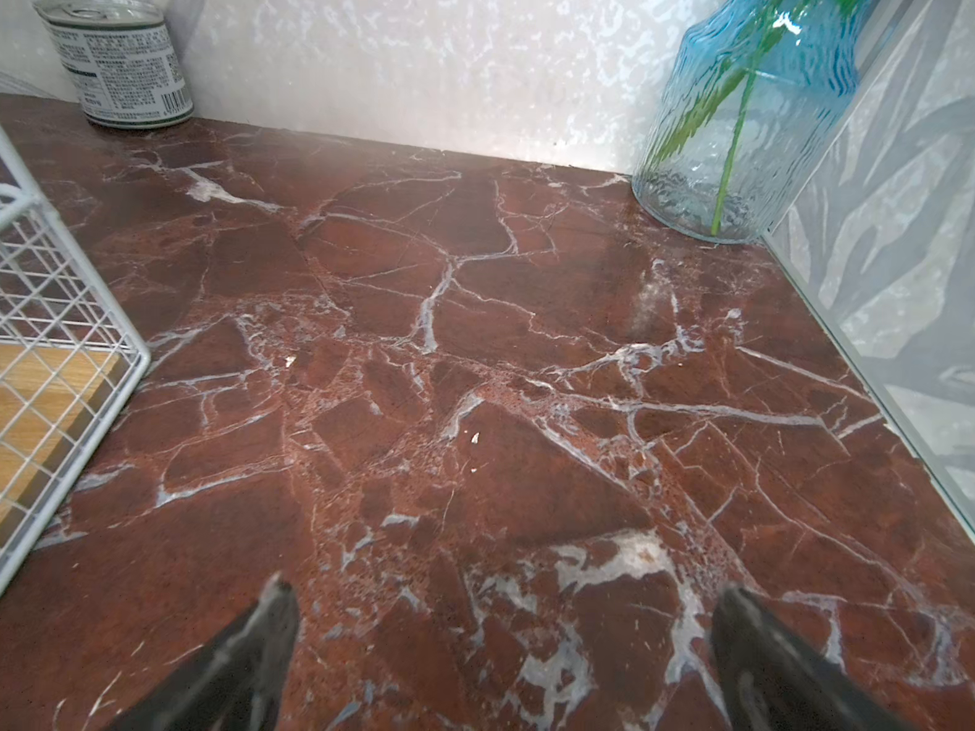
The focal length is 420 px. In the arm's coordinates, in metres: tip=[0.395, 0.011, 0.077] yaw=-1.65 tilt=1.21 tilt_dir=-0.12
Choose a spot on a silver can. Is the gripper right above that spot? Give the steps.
Silver can: at (110, 37)
Going straight down, the gripper lands at: (480, 662)
Gap right in the picture: about -0.276 m
Gap up in the picture: about 0.318 m
Picture right, in the arm's axes = (cos(yaw), sin(yaw)) = (cos(-1.65), sin(-1.65)) = (-0.079, -0.997)
Picture up, in the arm's axes = (-sin(yaw), cos(yaw)) = (0.997, -0.079)
Move = gap right * picture right + gap up * picture up = -0.276 * (-0.079, -0.997) + 0.318 * (0.997, -0.079) = (0.339, 0.250) m
Target = tip + move = (0.395, 0.011) + (0.339, 0.250) = (0.734, 0.261) m
Distance to move = sqrt(0.339^2 + 0.250^2) = 0.421 m
Lined up (within 0.02 m)? 0.421 >= 0.02, so no
